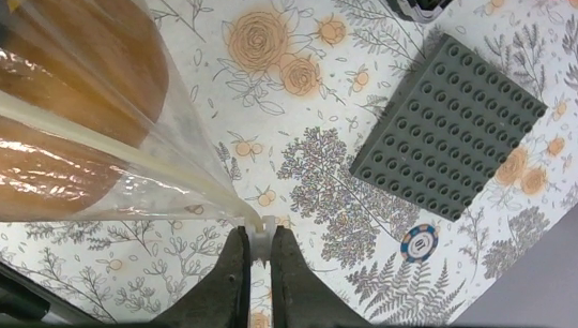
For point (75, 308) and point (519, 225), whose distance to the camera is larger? Point (519, 225)
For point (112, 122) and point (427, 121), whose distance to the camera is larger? Point (427, 121)
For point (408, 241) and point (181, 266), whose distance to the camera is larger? Point (408, 241)
